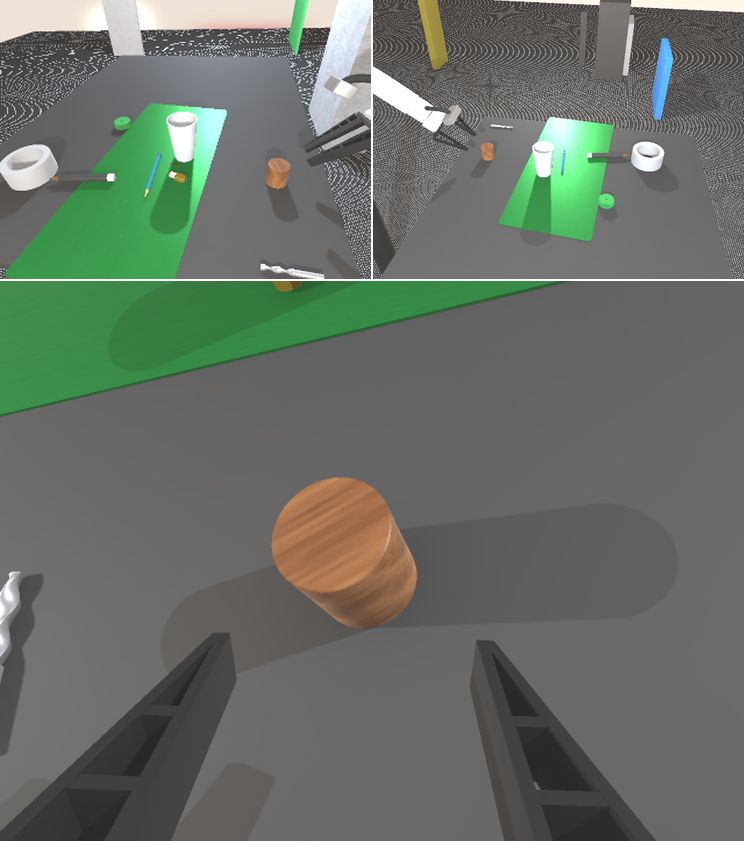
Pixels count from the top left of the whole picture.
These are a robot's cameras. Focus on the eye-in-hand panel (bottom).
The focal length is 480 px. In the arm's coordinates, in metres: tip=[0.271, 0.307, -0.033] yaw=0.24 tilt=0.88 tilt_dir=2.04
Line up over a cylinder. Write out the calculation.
Cylinder: at (345, 551)
Where the gripper would land if lowered straight down: (405, 694)
Gap right in the picture ≈ -0.011 m
Gap up in the picture ≈ 0.039 m
Picture right, in the arm's axes = (cos(yaw), sin(yaw)) = (cos(0.24), sin(0.24)) = (0.971, 0.238)
Picture up, in the arm's axes = (-sin(yaw), cos(yaw)) = (-0.238, 0.971)
Move = gap right * picture right + gap up * picture up = -0.011 * (0.971, 0.238) + 0.039 * (-0.238, 0.971) = (-0.020, 0.035) m
Goal = tip + move = (0.271, 0.307) + (-0.020, 0.035) = (0.251, 0.342) m
Distance to move = sqrt((-0.020)^2 + 0.035^2) = 0.040 m
Lined up already (within 0.02 m)? 0.040 >= 0.02, so no
